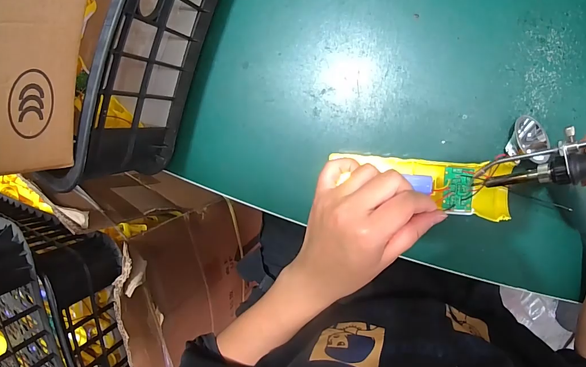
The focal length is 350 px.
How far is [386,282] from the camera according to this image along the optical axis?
0.386 metres

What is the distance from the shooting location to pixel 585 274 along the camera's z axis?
0.257 m

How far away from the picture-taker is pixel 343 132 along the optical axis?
314mm

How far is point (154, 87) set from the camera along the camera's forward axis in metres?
0.347

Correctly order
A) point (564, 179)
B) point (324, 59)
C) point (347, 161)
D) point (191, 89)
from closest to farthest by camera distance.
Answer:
point (564, 179) < point (347, 161) < point (324, 59) < point (191, 89)

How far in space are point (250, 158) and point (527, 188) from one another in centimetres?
27.0

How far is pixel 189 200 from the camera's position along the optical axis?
66.8cm

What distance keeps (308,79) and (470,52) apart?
6.05 inches

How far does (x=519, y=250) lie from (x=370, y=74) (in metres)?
0.221

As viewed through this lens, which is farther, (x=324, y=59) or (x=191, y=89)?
(x=191, y=89)

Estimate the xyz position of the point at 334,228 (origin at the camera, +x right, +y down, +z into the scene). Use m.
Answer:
(0.029, 0.032, 0.247)

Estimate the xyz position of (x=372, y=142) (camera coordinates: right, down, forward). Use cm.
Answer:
(7.2, -3.7, 30.8)

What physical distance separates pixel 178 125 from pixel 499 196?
322 millimetres

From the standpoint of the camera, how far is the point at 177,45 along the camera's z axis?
1.097 feet

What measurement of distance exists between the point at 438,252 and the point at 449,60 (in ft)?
0.581

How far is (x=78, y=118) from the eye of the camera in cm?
23.1

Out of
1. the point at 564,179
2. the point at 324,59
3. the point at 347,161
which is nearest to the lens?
the point at 564,179

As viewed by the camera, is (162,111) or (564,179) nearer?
(564,179)

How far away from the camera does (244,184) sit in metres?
0.354

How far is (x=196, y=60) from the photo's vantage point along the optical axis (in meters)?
0.333

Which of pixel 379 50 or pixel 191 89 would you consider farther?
pixel 191 89

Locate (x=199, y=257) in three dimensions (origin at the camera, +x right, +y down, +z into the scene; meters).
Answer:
(-0.175, 0.138, 0.628)

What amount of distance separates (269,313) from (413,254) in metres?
0.143
